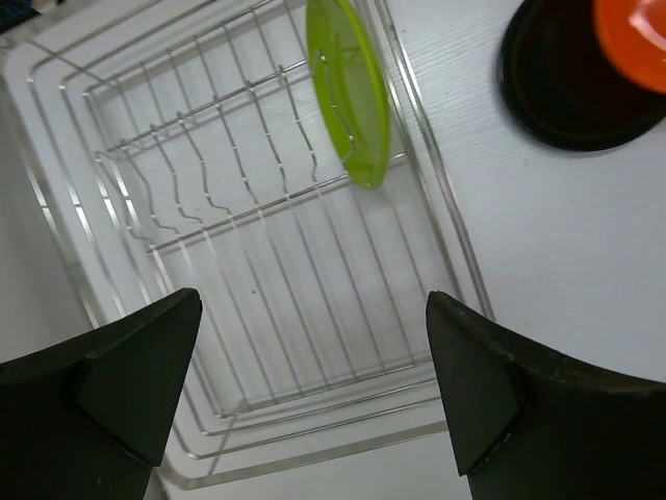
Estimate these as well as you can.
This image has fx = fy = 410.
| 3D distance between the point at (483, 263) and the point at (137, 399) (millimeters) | 350 |
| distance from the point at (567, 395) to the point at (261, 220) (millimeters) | 374 |
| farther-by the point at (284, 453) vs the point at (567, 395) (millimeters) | 398 |
